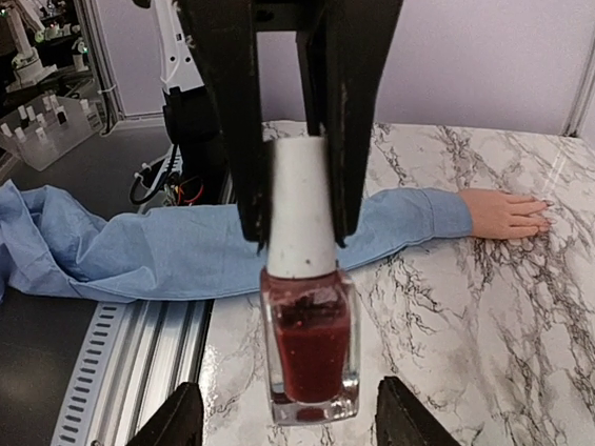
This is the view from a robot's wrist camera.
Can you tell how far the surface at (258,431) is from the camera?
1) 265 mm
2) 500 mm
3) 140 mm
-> 1) 265 mm
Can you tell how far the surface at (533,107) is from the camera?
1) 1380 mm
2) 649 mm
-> 2) 649 mm
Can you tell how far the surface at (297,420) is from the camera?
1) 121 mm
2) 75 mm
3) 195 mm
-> 2) 75 mm
